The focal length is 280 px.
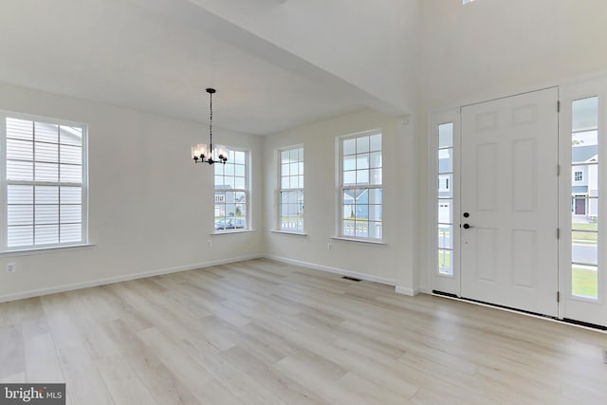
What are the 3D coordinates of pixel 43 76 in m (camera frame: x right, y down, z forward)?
(-3.16, -1.53, 3.45)

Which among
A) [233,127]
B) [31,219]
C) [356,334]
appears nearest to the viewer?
[356,334]

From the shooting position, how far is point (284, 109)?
15.3 feet

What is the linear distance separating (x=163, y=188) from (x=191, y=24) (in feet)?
12.3

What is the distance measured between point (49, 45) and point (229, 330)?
329cm

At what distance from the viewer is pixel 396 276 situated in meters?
4.02

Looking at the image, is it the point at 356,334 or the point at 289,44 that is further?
the point at 356,334

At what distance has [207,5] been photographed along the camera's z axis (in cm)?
173

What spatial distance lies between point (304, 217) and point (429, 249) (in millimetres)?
2479

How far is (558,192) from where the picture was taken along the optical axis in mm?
2945

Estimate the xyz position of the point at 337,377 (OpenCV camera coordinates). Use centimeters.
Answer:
(24, 126, 205)

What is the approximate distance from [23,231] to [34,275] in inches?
24.2

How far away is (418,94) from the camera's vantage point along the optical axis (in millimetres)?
3912

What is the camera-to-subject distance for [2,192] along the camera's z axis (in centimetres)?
371

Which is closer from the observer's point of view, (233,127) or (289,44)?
(289,44)

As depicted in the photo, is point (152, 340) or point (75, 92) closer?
point (152, 340)

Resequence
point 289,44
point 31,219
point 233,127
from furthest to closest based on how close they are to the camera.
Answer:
point 233,127
point 31,219
point 289,44

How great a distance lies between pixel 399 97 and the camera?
140 inches

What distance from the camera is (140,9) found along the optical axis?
7.47 feet

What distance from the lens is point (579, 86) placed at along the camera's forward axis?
284 centimetres

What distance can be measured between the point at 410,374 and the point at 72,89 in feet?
16.8

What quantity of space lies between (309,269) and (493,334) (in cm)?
313

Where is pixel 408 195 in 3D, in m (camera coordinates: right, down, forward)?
(1.44, -0.09, 3.90)
